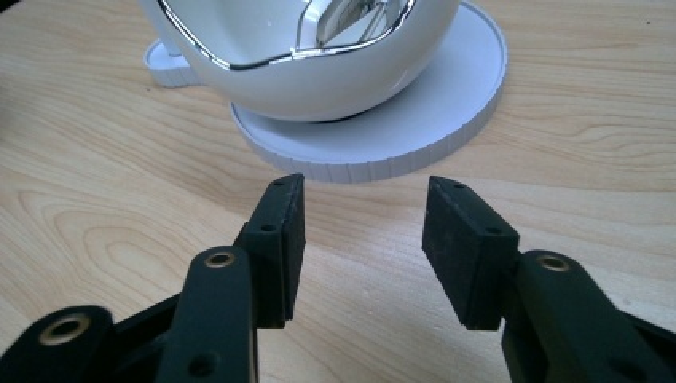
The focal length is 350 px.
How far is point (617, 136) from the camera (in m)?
0.17
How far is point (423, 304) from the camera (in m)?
0.14
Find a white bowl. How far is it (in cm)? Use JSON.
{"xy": [297, 82], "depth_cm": 13.2}
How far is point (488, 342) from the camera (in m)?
0.13
